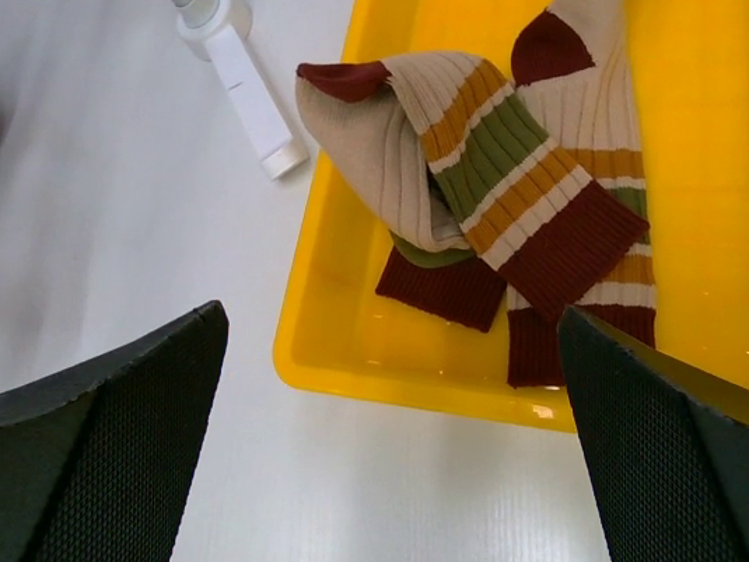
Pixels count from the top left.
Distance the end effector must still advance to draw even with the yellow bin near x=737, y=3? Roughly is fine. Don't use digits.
twenty-three centimetres
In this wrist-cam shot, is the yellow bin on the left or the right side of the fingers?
right
